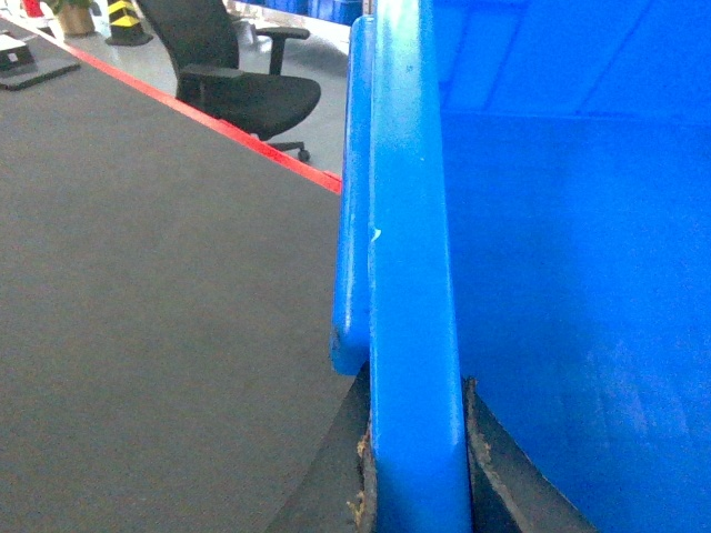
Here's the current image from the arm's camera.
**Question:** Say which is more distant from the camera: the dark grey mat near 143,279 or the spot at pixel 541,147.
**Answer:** The dark grey mat near 143,279 lies farther out.

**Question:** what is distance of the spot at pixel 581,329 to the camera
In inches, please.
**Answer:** I'd say 10.1 in.

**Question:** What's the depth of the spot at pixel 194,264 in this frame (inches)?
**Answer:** Around 20.8 in.

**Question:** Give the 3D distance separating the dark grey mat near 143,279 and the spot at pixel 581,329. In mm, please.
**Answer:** Around 449 mm.

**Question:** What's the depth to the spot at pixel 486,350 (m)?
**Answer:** 0.249 m, roughly.

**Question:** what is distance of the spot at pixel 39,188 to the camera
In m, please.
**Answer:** The spot at pixel 39,188 sits about 0.654 m away.

